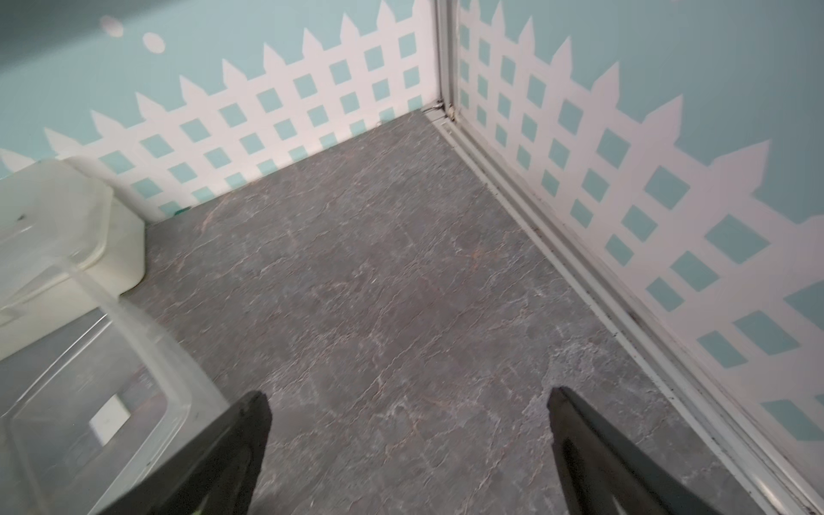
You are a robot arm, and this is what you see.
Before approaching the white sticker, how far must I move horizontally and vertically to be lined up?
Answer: left by 0.334 m / down by 0.214 m
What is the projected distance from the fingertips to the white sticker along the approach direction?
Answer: 0.145 m
